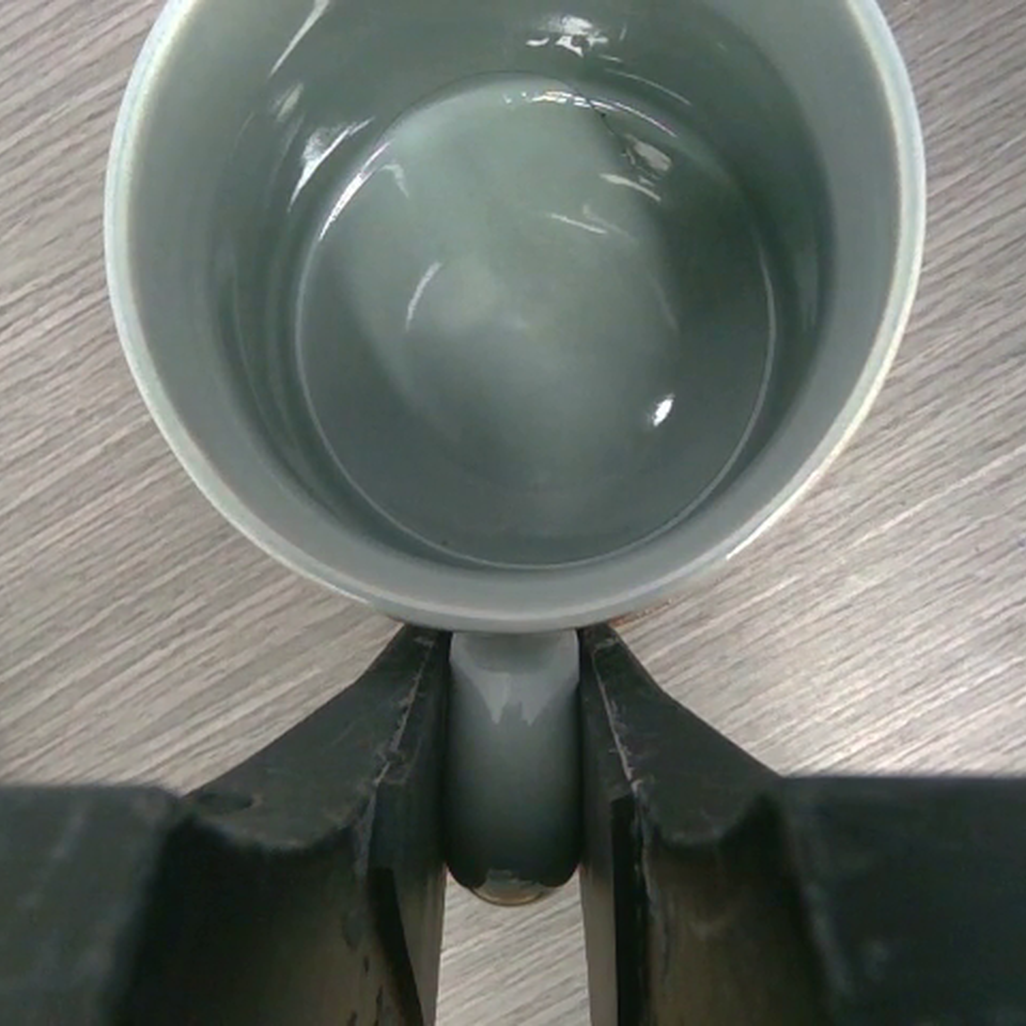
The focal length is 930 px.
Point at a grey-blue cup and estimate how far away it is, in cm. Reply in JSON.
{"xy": [514, 240], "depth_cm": 14.7}
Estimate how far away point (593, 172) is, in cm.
14.5
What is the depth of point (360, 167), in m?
0.142
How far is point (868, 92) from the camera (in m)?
0.104
